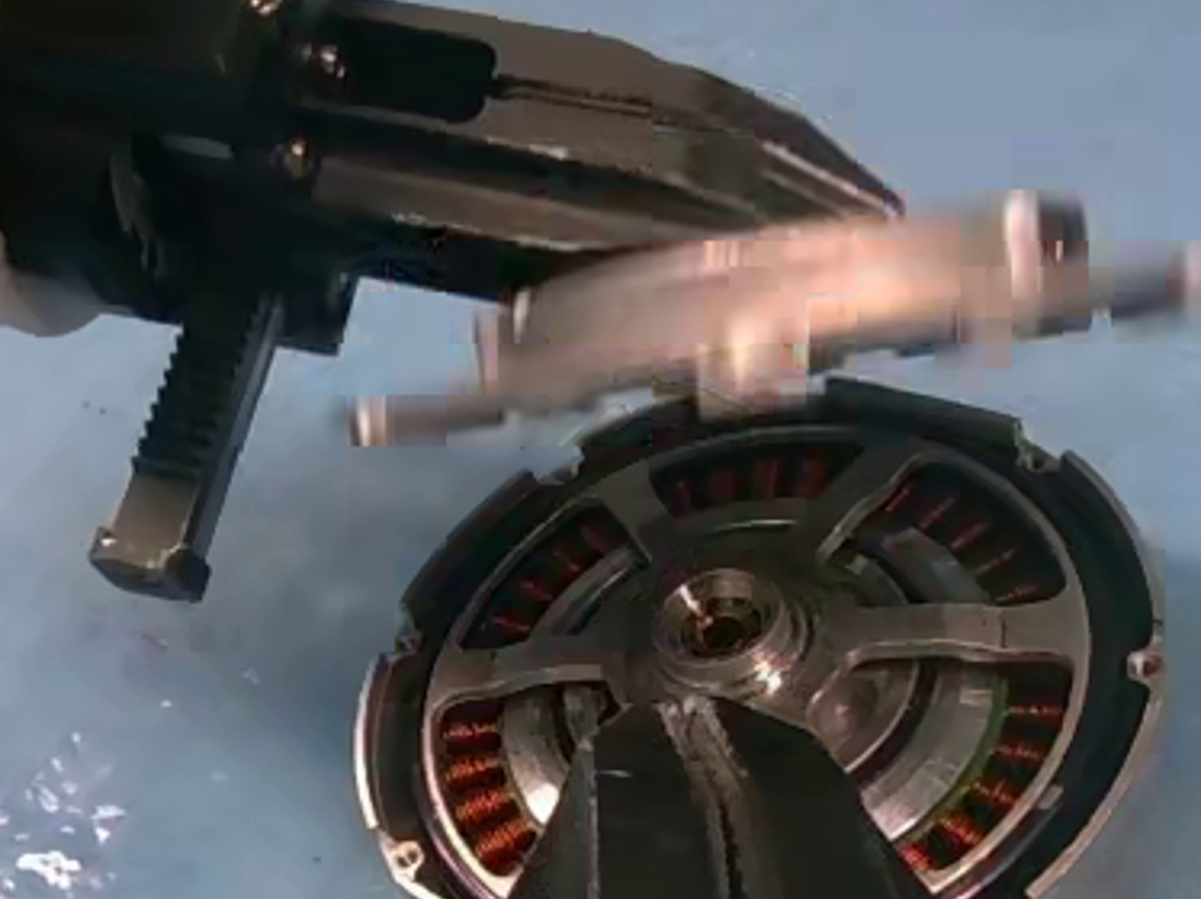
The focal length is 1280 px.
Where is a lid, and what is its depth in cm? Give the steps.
Pixel: (807, 313)
Opposite edges: (800, 224), (823, 366)
Size in the image = √((823 - 800)² + (366 - 224)²) = 144 px
Physical size ≈ 1.5 cm
Depth = focal length × physical size / size in the image = 1280 × 1.5 / 144 = 13.3 cm
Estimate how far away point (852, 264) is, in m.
0.12
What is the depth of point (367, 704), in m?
0.16
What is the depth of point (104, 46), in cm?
13.4
